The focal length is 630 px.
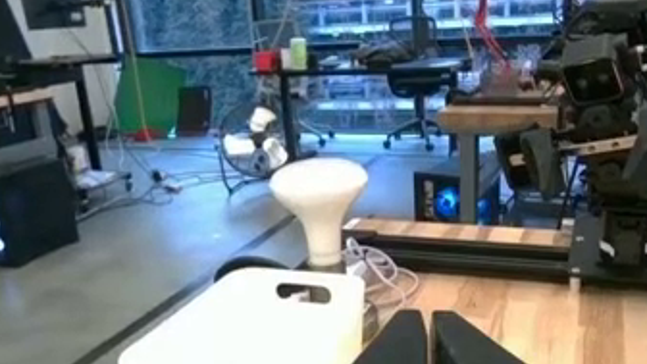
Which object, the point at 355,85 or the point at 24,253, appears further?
the point at 355,85

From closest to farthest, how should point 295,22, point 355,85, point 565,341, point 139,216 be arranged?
point 565,341
point 139,216
point 355,85
point 295,22

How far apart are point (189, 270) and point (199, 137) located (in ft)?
8.272

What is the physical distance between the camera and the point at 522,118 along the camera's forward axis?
1.767 meters

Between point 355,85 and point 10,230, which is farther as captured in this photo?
point 355,85

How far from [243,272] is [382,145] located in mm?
3989

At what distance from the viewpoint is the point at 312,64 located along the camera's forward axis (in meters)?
4.299

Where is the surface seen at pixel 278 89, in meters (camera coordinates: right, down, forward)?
(-0.307, -0.643, 4.490)

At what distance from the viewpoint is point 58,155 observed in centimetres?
377.8

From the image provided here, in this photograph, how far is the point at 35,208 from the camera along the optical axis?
136.10 inches

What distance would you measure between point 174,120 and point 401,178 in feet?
7.767

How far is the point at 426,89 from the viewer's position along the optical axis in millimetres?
3647

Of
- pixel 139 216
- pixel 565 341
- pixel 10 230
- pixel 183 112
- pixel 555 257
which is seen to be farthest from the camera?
pixel 183 112

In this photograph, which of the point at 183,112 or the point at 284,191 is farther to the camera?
the point at 183,112

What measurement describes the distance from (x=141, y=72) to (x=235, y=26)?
0.855 metres

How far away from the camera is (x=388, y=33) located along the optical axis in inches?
184.12

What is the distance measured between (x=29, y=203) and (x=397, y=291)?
3169mm

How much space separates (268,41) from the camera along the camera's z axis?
16.751 ft

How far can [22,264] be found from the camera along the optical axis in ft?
11.215

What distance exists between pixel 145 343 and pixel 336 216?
0.680ft

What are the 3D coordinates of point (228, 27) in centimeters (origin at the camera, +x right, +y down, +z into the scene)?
(-75.6, -123.6, 522.0)

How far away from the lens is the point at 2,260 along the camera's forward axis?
3.372 metres

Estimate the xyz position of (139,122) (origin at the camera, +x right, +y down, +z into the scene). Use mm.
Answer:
(-1492, -480, 5287)
